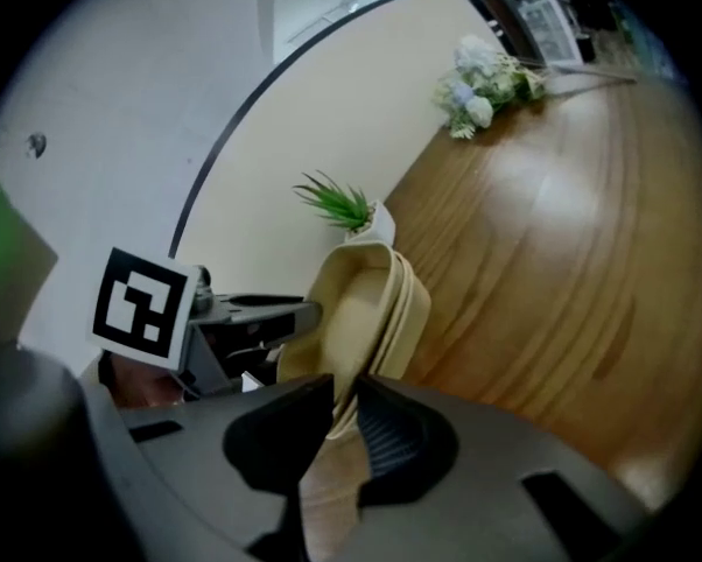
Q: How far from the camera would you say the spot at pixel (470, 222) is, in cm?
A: 15.0 cm
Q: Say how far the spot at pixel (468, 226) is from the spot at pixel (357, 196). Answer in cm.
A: 12.8 cm
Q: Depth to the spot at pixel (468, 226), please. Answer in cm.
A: 15.0 cm
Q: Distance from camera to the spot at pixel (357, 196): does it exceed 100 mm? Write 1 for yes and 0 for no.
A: 1
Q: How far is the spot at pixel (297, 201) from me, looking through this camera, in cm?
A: 24.9 cm
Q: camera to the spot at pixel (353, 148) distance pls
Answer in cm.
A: 23.8 cm
